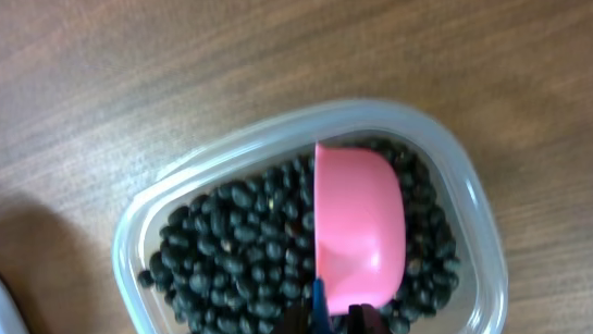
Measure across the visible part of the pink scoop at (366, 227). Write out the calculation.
Actual size ~ 3.4 cm
Edge pixels: (316, 229), (404, 227)
Size in the image = sqrt((404 - 316)**2 + (229 - 227)**2) = 88 px
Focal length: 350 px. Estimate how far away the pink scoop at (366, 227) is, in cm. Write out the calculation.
Depth = focal length * actual size / size in the image = 350 * 3.4 / 88 = 13.5 cm
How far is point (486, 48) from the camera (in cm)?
18.1
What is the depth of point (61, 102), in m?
0.237
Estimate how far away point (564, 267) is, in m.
0.190
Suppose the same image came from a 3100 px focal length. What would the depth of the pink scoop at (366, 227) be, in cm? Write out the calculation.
Depth = focal length * actual size / size in the image = 3100 * 3.4 / 88 = 119.8 cm
